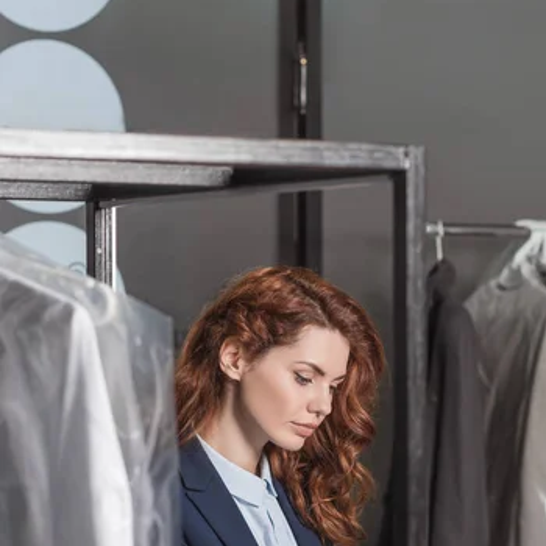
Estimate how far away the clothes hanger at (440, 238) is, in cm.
388.2
